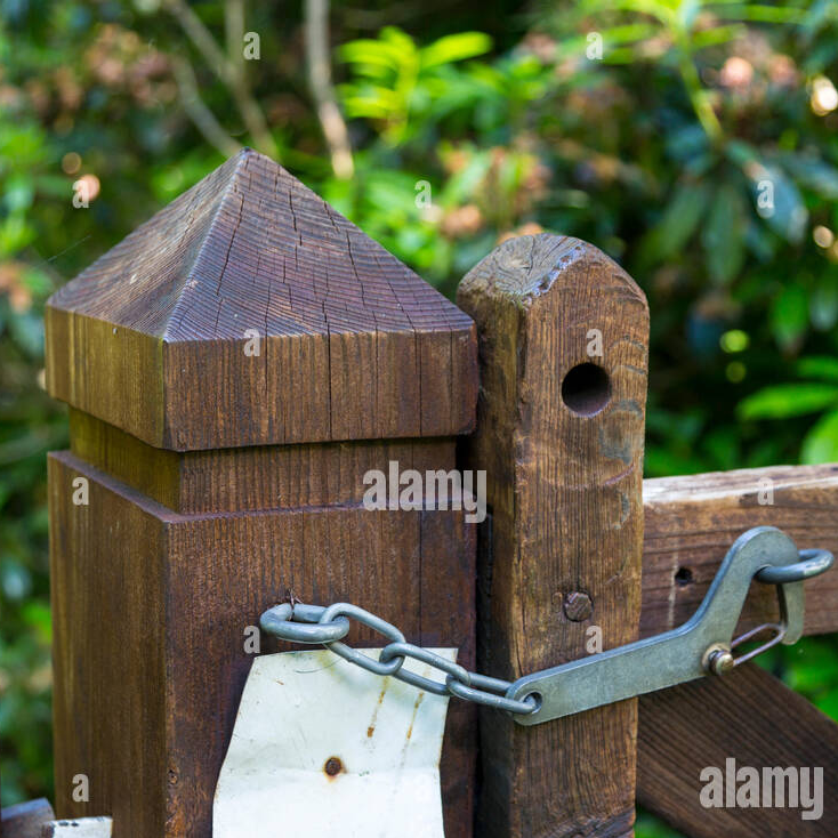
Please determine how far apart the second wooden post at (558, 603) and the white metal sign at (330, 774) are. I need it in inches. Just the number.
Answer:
5.0
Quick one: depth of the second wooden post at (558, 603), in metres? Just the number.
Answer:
0.964
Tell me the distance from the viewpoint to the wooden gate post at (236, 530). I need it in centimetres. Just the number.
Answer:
91.7
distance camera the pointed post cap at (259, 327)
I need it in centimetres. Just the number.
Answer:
90.0
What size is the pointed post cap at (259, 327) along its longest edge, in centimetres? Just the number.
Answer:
18.2
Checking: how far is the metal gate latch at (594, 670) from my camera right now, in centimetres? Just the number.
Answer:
97.2
